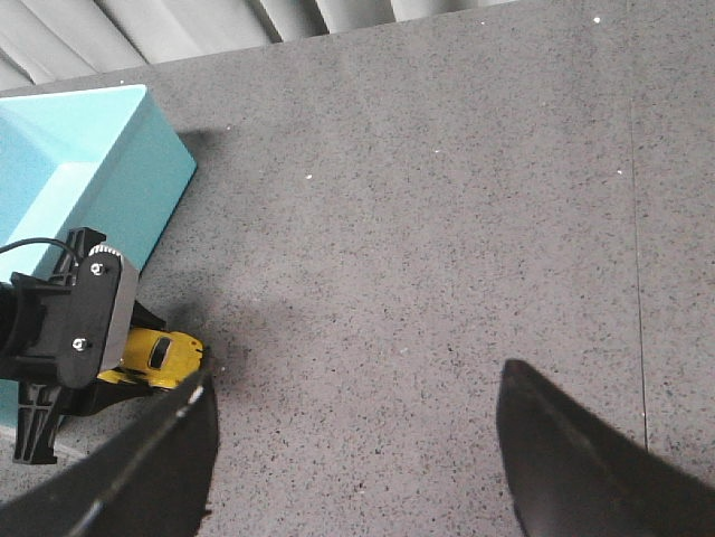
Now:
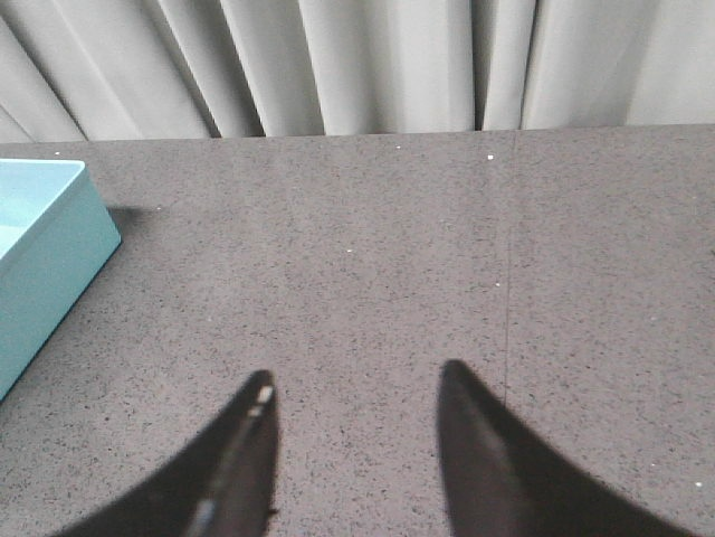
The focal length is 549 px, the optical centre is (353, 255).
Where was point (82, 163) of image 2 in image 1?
[143, 87]
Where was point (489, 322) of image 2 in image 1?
[613, 217]
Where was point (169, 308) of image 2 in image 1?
[253, 232]
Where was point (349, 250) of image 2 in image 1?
[436, 150]
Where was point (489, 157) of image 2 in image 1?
[596, 19]
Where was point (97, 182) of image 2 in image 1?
[164, 108]
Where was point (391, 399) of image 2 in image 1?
[502, 313]
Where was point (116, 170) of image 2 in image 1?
[181, 92]
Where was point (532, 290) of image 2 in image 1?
[663, 174]
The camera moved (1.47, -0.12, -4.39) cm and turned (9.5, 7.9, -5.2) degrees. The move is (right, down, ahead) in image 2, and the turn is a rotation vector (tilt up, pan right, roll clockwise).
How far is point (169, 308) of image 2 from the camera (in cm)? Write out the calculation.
Match in image 1: (253, 232)
Lens distortion: small
Corrected for the turn = (253, 232) rotated by (-9.5, -7.9, 5.2) degrees = (170, 311)
Shift in y = 311 - 308 = 3 px, too small to triangulate
Depth by eye ~ 54.3 cm
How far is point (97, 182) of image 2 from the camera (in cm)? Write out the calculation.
Match in image 1: (164, 108)
Lens distortion: small
Corrected for the turn = (164, 108) rotated by (-9.5, -7.9, 5.2) degrees = (93, 177)
Shift in y = 177 - 182 = -5 px, too small to triangulate
Depth by eye ~ 71.4 cm
